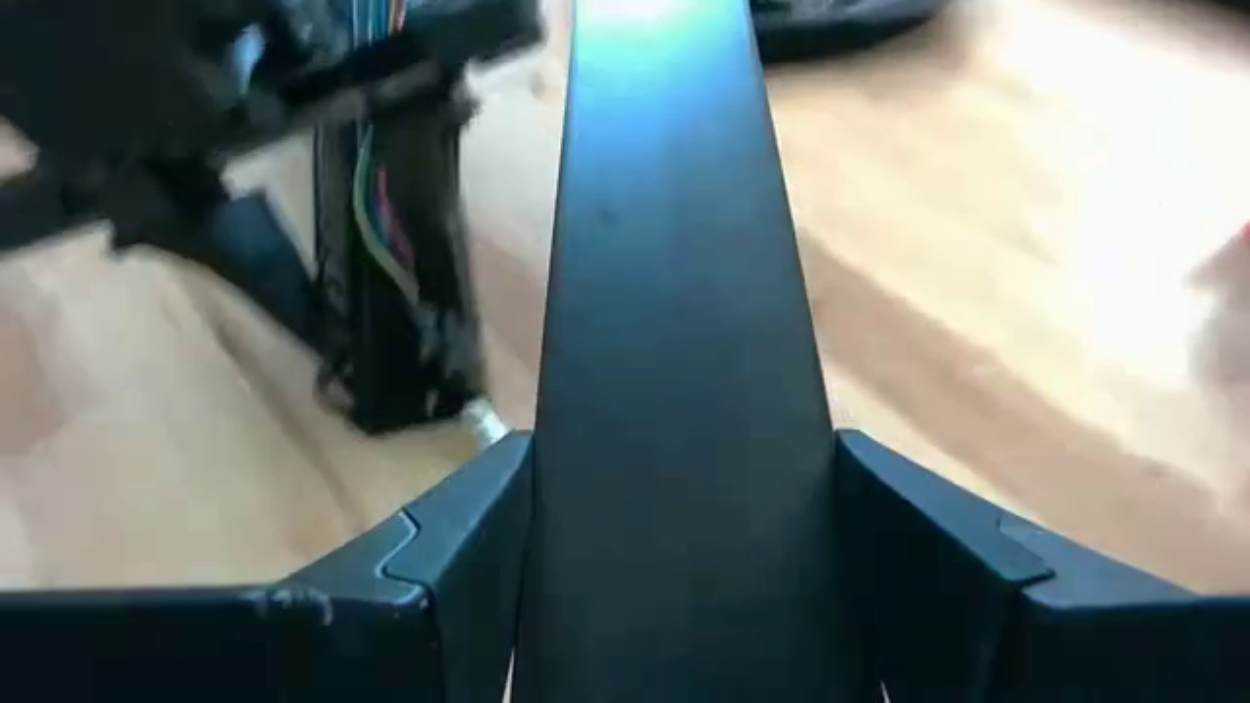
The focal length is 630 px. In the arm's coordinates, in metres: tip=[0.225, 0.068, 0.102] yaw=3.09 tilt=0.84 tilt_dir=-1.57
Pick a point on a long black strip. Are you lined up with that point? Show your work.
Long black strip: pixel (678, 606)
Going straight down, the gripper lands at: (685, 460)
Error right in the image ~ -0.003 m
Error up in the image ~ -0.025 m
Image right, in the arm's axes = (cos(yaw), sin(yaw)) = (cos(3.09), sin(3.09)) = (-0.999, 0.052)
Image up, in the arm's axes = (-sin(yaw), cos(yaw)) = (-0.052, -0.999)
Move = error right * image right + error up * image up = -0.003 * (-0.999, 0.052) + (-0.025) * (-0.052, -0.999) = (0.004, 0.025) m
Target = tip + move = (0.225, 0.068) + (0.004, 0.025) = (0.229, 0.093) m
Distance to move = sqrt(0.004**2 + 0.025**2) = 0.025 m
Lined up (within 0.02 m)? 0.025 >= 0.02, so no
